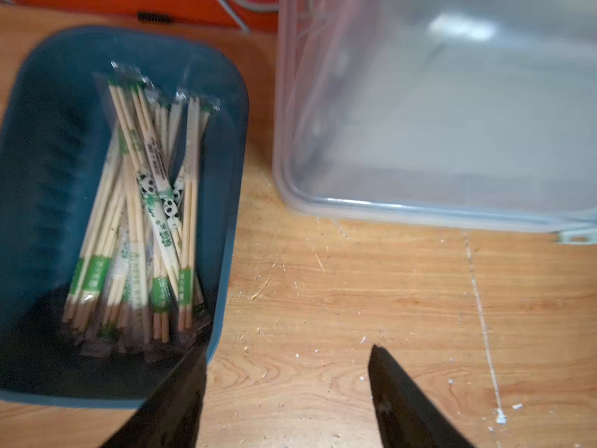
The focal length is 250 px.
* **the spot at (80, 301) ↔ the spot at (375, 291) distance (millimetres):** 267
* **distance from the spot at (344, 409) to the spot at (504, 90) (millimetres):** 254
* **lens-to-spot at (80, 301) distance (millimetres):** 205
